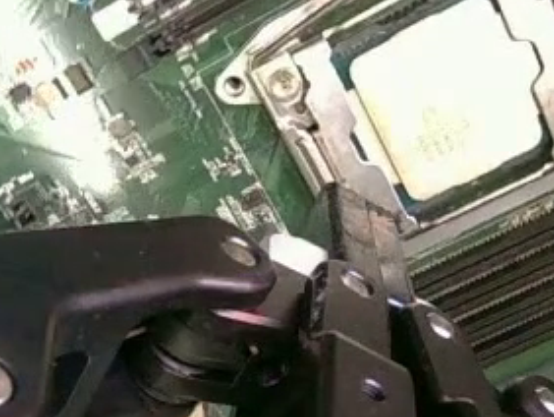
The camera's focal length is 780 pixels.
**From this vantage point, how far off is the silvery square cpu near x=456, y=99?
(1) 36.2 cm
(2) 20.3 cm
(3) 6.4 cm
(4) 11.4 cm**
2

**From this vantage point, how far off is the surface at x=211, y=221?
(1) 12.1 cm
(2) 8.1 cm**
1

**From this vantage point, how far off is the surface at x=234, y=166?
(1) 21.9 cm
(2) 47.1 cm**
1

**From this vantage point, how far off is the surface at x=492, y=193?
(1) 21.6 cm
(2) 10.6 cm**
1

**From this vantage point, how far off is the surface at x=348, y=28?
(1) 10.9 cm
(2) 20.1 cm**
2

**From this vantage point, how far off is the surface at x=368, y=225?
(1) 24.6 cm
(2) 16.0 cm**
2

